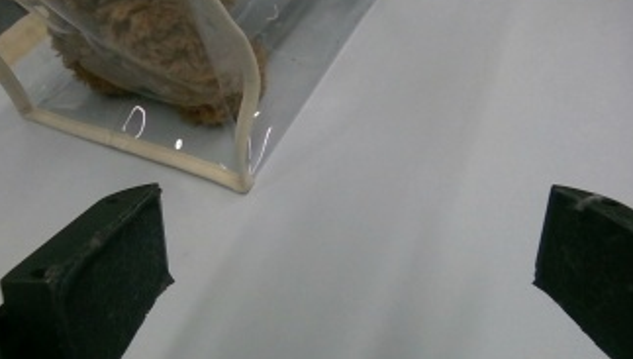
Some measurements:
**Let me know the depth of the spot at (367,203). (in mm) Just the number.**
260

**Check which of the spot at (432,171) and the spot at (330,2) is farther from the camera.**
spot at (330,2)

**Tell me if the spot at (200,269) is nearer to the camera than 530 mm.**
Yes.

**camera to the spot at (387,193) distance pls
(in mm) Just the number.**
262

